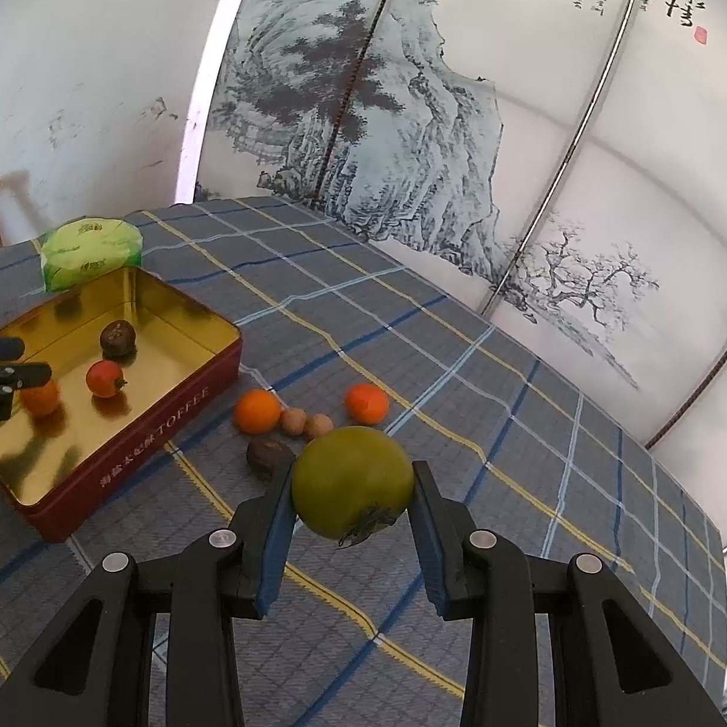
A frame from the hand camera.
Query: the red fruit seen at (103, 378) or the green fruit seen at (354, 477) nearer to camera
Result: The green fruit.
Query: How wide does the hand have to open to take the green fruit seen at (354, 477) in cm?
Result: Around 3.7 cm.
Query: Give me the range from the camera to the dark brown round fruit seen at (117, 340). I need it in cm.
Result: Around 29.1 cm.
